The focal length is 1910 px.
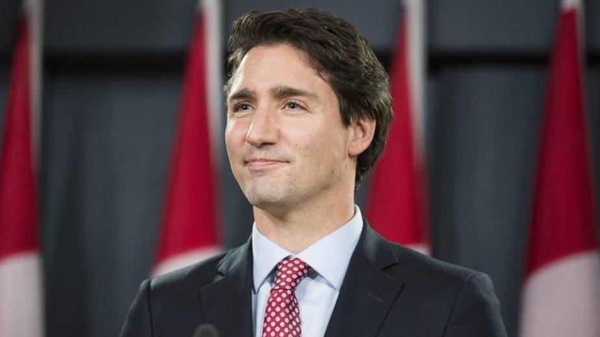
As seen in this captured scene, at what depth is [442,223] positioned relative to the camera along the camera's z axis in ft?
19.8

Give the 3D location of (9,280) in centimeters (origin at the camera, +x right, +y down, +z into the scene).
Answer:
(-87, 34, 572)

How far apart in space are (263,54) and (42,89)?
329 cm

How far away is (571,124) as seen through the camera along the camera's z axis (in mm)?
5533

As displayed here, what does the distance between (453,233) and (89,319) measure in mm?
1214

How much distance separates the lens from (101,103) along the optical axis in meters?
6.33

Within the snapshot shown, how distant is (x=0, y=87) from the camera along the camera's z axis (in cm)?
632

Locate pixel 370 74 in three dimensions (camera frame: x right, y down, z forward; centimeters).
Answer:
(12, -16, 329)

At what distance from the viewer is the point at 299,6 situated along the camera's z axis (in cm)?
607

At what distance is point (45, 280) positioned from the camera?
245 inches

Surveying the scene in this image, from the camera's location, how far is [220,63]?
19.1 ft

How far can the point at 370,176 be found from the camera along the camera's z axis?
18.7 ft

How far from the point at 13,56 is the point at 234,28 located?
8.97 feet

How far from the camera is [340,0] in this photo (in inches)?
240

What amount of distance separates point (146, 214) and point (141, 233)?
6 cm

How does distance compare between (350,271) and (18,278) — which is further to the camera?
(18,278)

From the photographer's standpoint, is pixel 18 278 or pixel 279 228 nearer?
pixel 279 228

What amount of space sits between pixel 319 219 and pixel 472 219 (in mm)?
3019

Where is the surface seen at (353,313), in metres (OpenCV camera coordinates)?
(0.08, 0.22, 2.90)

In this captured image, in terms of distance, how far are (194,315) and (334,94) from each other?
1.39 feet

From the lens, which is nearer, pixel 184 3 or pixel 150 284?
pixel 150 284
